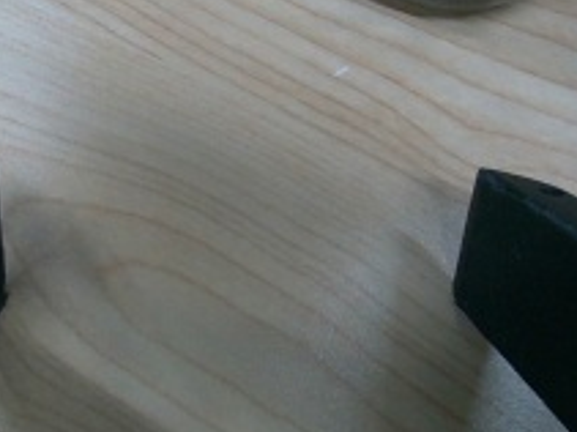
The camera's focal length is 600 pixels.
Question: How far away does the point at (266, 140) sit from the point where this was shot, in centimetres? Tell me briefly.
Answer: From the viewpoint of this photo, the point at (266, 140) is 11.6cm away.

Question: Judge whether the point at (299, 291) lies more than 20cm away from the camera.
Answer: no

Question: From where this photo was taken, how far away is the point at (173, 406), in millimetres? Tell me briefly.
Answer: In camera coordinates, the point at (173, 406) has a depth of 94mm.

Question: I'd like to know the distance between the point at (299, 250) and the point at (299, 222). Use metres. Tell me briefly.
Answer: The distance of the point at (299, 250) from the point at (299, 222) is about 0.005m.

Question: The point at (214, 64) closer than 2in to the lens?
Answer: no

